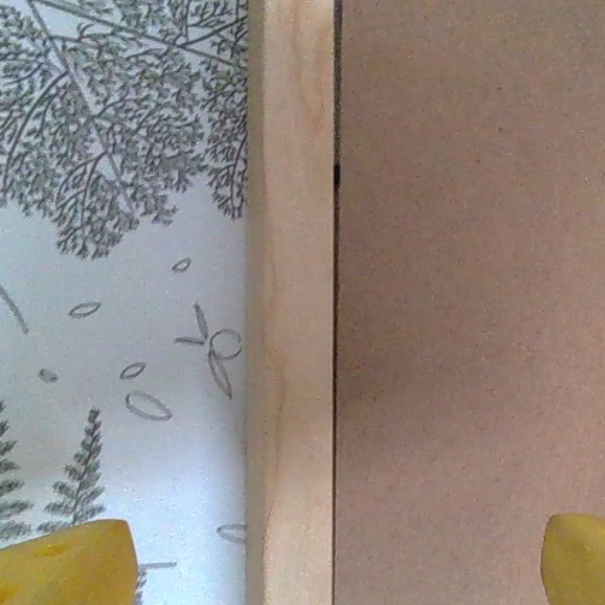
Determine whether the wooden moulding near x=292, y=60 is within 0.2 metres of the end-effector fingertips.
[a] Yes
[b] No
[a]

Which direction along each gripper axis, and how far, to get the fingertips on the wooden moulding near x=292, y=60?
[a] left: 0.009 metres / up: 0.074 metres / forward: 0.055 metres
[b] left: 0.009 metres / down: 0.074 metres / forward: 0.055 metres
[a]

